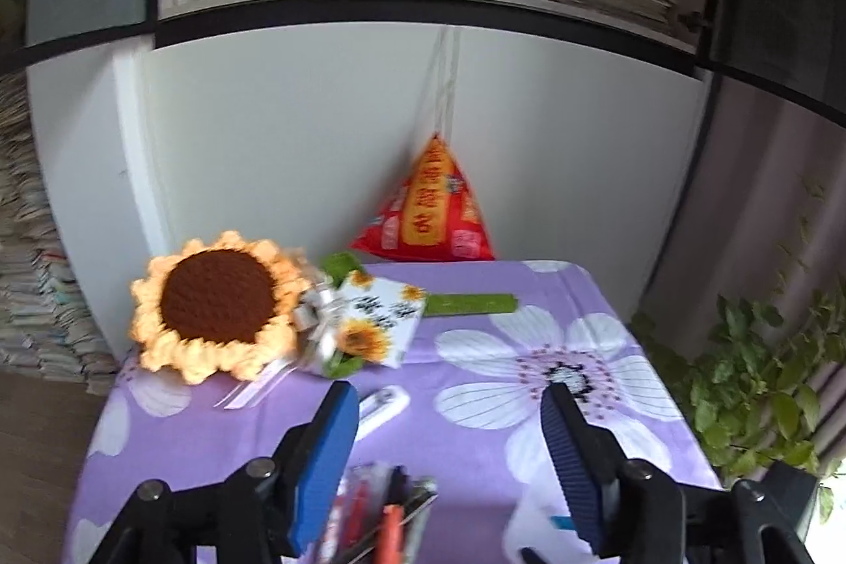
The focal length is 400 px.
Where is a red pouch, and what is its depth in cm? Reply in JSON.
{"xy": [433, 217], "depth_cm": 55.5}
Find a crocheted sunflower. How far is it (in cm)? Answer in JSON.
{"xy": [216, 306], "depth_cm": 31.9}
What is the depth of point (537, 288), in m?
0.502
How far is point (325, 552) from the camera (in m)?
0.219
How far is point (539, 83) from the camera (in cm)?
59.4
